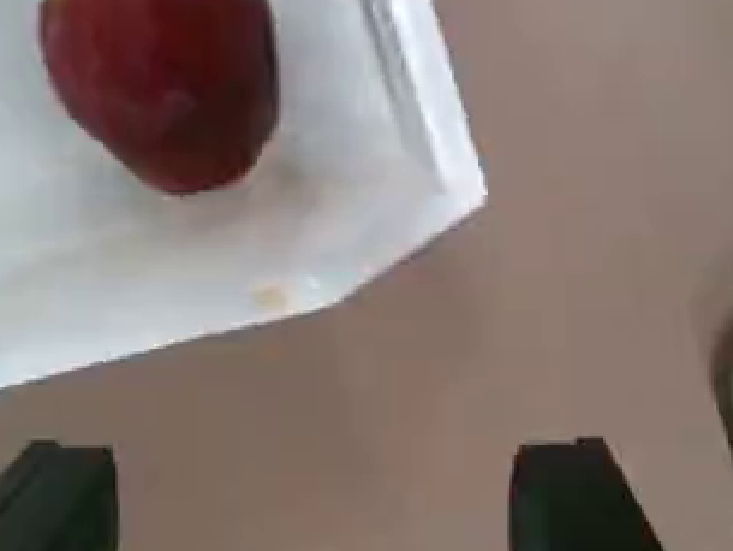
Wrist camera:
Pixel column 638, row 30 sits 13.1in from the camera.
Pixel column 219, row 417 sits 15.7in from the camera.
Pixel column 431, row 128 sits 11.4in from the camera.
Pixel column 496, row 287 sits 14.6in from the camera.
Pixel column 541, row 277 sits 14.5in from the camera.
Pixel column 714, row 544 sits 16.0in from the camera.
